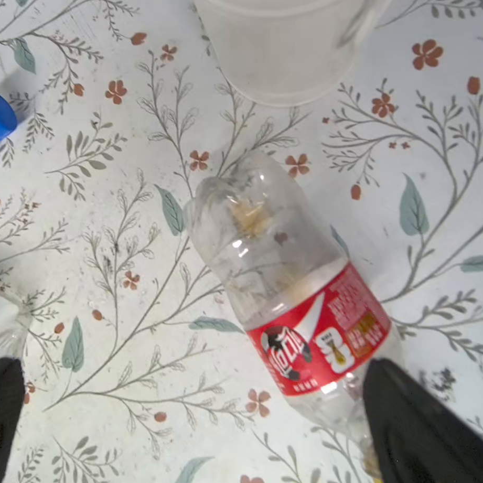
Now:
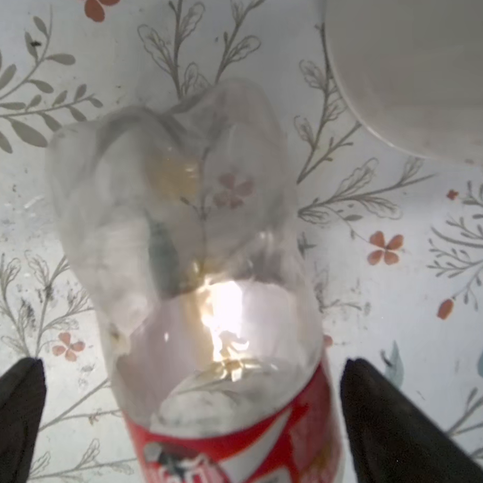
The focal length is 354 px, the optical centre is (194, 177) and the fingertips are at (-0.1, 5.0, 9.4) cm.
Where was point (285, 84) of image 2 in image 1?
[209, 98]
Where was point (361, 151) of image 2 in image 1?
[261, 115]
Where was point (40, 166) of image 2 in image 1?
[104, 179]
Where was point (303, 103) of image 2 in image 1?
[221, 103]
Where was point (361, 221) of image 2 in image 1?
[276, 153]
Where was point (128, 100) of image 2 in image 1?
[138, 133]
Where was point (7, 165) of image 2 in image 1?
[89, 183]
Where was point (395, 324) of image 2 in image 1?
[326, 212]
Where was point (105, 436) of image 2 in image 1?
[162, 341]
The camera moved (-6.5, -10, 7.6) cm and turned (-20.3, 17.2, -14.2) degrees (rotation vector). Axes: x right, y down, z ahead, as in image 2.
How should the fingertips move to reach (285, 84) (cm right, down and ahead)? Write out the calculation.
Match in image 1: (209, 98)
Lens distortion: small
Without the rotation = (209, 98) rotated by (20.3, -17.2, 14.2) degrees = (135, -63)
Disparity in x = 135 - 285 = -150 px
Pixels from centre = 135 - 194 = -59 px
Depth = (focal length * move right - pixels from centre * move ahead) / disparity = (354 * (-6.5) - (-59) * 7.6) / (-150) = (-2301 - (-448.4)) / (-150) = -1852.6 / (-150) = 12.4 cm
Right of the camera: about 3.2 cm
Down from the camera: about -3.0 cm
From the fingertips = (right, down, depth) - fingertips = (3.2, -3.0, 12.4) - (-0.1, 5.0, 9.4) = (3.3, -8.0, 3.0) cm
Would the fingertips close on that exact spot? no
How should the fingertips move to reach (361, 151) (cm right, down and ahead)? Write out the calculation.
Match in image 1: (261, 115)
Lens distortion: small
Without the rotation = (261, 115) rotated by (20.3, -17.2, 14.2) degrees = (187, -18)
Disparity in x = 187 - 361 = -174 px
Pixels from centre = 187 - 194 = -7 px
Depth = (focal length * move right - pixels from centre * move ahead) / disparity = (354 * (-6.5) - (-7) * 7.6) / (-174) = (-2301 - (-53.2)) / (-174) = -2247.8 / (-174) = 12.9 cm
Right of the camera = (x - centre x) * depth / focal length = (361 - 194) * 12.9 / 354 = 6.1 cm
Down from the camera = (y - centre y) * depth / focal length = (151 - 177) * 12.9 / 354 = -0.9 cm
From the fingertips = (right, down, depth) - fingertips = (6.1, -0.9, 12.9) - (-0.1, 5.0, 9.4) = (6.2, -5.9, 3.5) cm
Would the fingertips close on that exact spot? no
